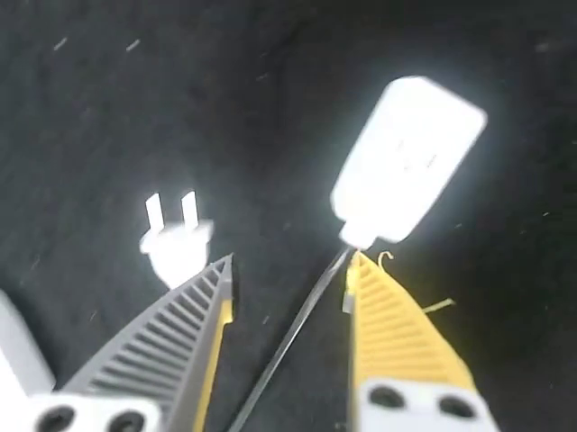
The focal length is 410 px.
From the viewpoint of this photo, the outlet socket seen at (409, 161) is 15.5 cm away.
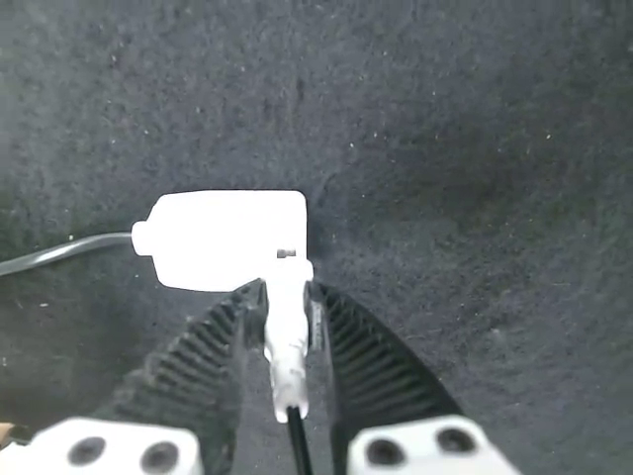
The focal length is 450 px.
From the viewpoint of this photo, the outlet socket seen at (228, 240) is 14.2 cm away.
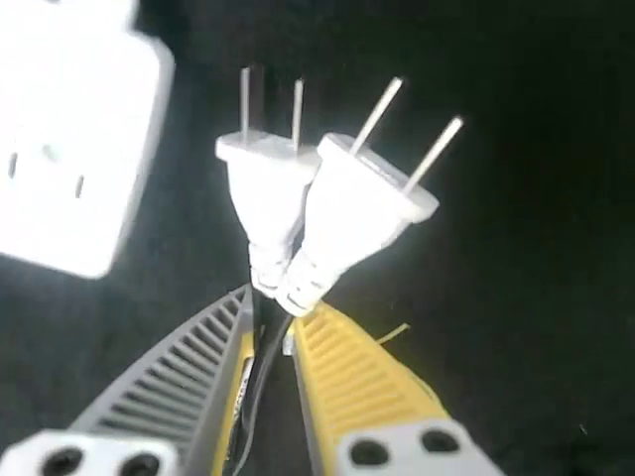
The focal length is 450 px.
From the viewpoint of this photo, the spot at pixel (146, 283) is 12.6 cm away.
